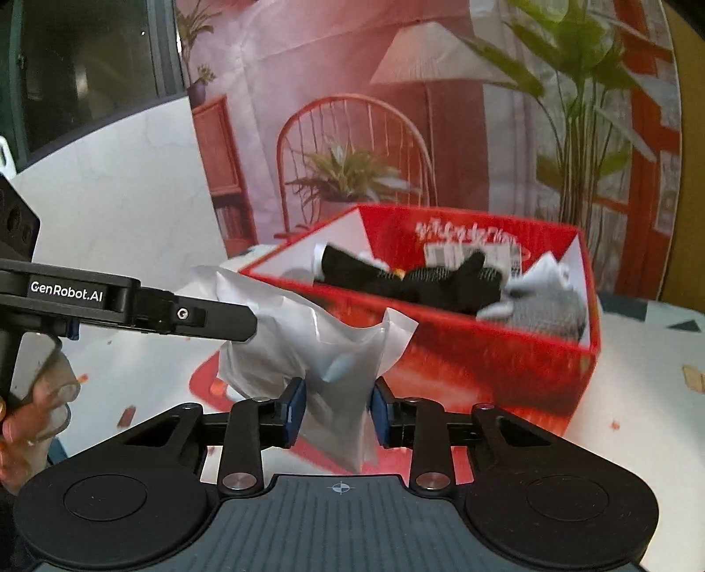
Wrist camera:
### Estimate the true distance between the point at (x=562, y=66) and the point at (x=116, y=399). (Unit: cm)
That's roughly 86.5 cm.

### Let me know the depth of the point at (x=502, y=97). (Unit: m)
Depth: 0.445 m.

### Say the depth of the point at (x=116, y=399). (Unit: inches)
Looks like 14.2 in.

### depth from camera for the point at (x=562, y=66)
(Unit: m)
Its depth is about 0.345 m.

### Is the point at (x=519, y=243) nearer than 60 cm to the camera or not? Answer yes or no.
Yes.

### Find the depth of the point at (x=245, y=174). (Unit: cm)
Its depth is about 87.4 cm.

